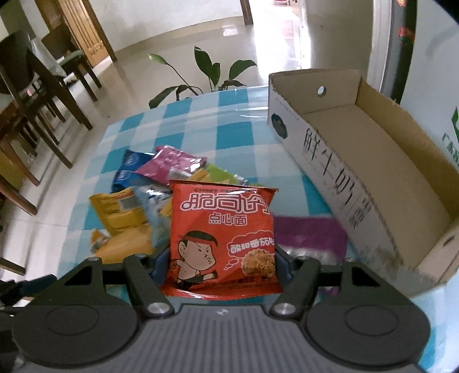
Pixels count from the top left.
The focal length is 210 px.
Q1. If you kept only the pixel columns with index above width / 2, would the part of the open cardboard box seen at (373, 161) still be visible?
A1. yes

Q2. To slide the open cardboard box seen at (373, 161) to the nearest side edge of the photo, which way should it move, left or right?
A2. right

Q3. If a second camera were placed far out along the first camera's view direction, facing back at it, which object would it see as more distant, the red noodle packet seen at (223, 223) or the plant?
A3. the red noodle packet

